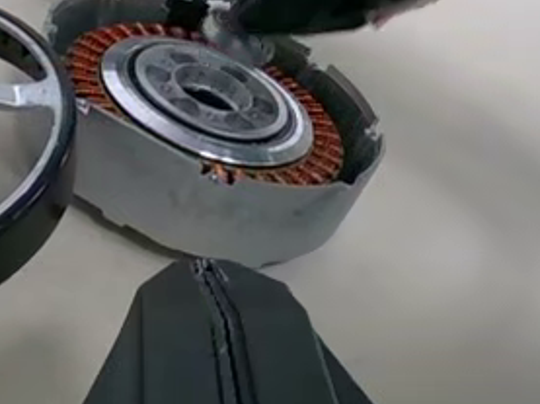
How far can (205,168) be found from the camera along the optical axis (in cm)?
17.7

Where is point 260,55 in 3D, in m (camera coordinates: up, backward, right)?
(0.039, -0.211, -0.003)

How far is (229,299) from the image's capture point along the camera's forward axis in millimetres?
78

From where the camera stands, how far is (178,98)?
194 mm

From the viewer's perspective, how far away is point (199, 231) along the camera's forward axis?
18.1 centimetres

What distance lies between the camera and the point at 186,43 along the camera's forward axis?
0.695ft

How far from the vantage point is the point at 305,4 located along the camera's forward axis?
182 mm

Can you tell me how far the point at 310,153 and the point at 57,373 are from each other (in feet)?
0.301

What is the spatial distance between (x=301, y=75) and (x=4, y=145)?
87mm

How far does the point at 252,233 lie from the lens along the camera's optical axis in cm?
18.6

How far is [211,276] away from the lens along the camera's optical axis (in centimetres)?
8.6

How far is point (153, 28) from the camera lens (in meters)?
0.220

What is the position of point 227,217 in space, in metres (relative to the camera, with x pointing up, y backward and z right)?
(-0.004, -0.180, -0.010)

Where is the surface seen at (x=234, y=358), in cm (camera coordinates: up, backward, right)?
(-1.4, -7.0, -0.3)
